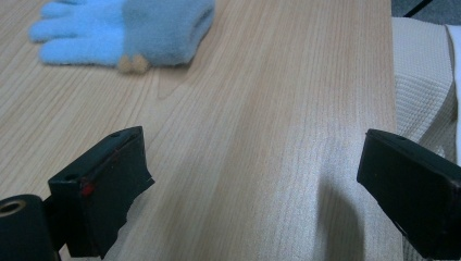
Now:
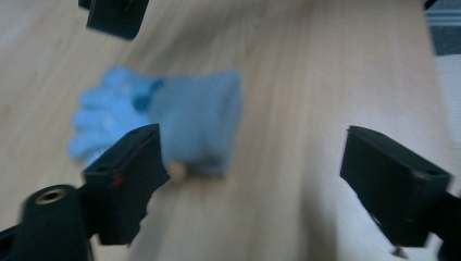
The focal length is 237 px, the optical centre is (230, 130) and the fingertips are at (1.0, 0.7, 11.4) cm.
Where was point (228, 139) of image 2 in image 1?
[196, 47]
